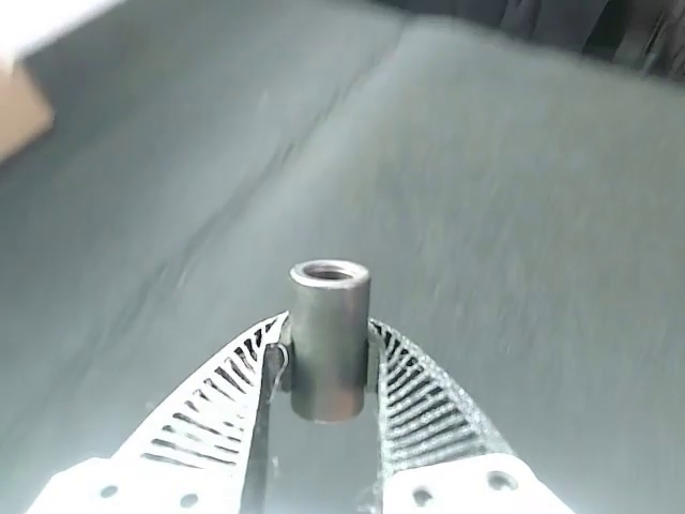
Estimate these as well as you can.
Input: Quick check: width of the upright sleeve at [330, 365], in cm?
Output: 2.0 cm
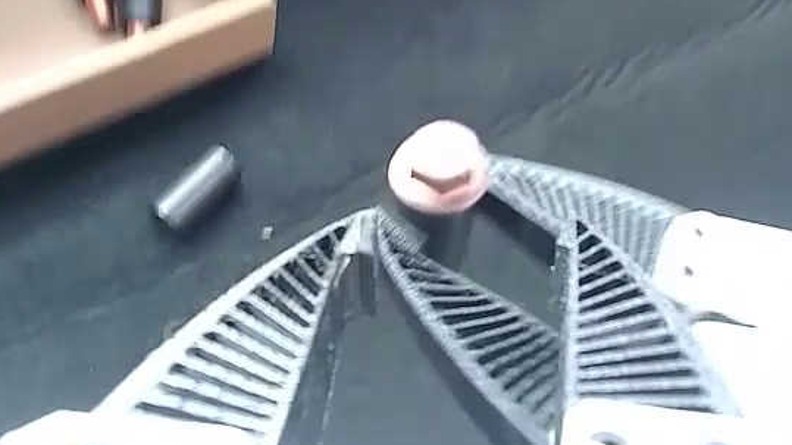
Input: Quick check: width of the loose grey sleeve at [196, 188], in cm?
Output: 1.8 cm
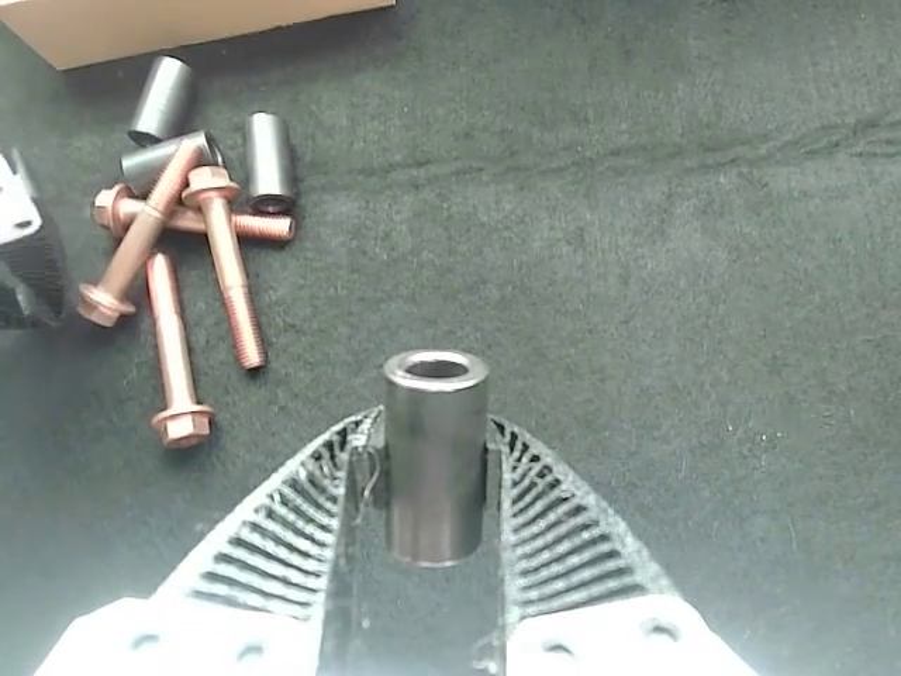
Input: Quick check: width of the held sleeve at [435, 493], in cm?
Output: 1.8 cm
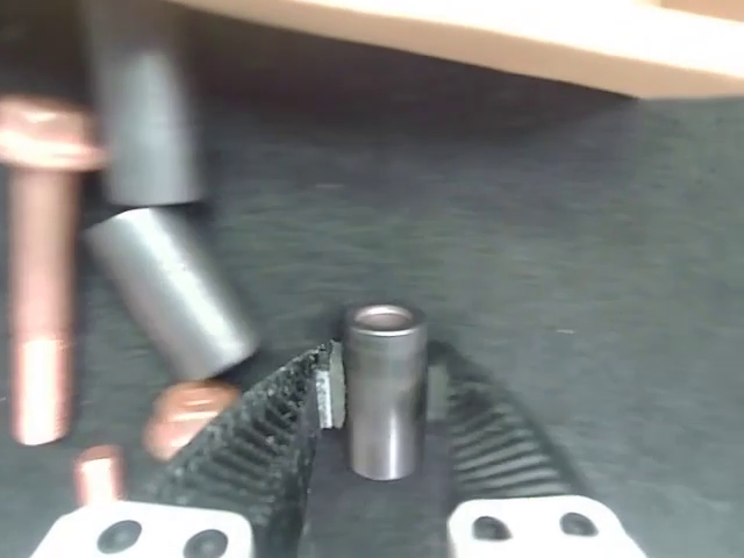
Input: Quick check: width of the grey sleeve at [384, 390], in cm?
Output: 1.6 cm
